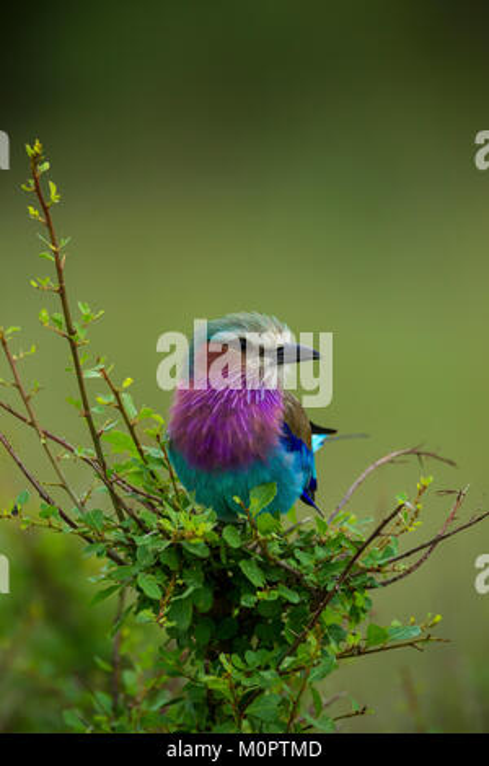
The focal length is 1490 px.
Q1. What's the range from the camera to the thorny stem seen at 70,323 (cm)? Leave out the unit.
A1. 104.0

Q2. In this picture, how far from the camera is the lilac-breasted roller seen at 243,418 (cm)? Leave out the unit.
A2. 118.2

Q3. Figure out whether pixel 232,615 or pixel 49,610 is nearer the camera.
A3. pixel 232,615

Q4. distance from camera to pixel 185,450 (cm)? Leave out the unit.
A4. 116.4

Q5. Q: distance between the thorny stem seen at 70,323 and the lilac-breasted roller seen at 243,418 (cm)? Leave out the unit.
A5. 19.9

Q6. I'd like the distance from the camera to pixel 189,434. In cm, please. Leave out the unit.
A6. 116.7

